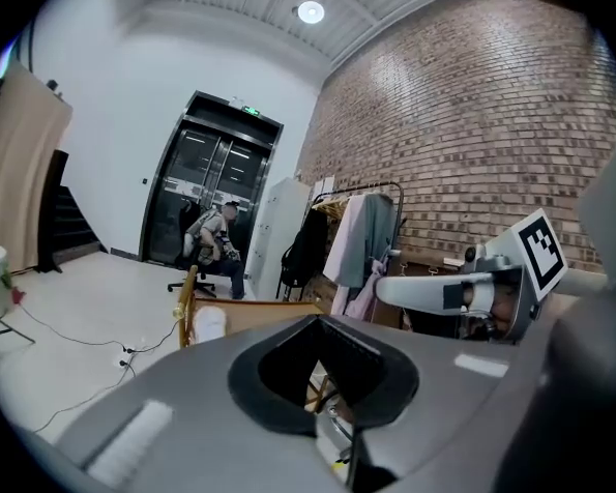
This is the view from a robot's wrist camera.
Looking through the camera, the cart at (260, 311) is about 0.7 meters away.
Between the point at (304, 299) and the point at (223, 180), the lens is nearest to the point at (304, 299).
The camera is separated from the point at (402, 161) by 1.1 meters.
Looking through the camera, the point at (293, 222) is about 2.3 meters away.
